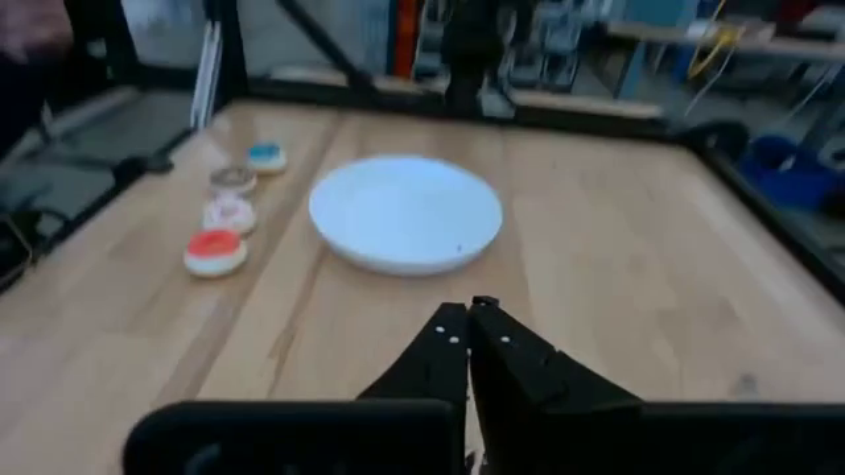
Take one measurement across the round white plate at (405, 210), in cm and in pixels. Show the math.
Physical span ≈ 19.3 cm
Edge pixels: (309, 215), (502, 215)
Span in the image = 502 - 309 = 193 px
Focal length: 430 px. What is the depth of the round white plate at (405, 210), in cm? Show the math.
Depth = focal length × physical span / span in the image = 430 × 19.3 / 193 = 43.0 cm
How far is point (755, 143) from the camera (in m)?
2.318
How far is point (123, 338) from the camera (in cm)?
30.7
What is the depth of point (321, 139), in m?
0.591
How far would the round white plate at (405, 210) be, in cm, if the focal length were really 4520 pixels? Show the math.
Depth = focal length × physical span / span in the image = 4520 × 19.3 / 193 = 452.0 cm
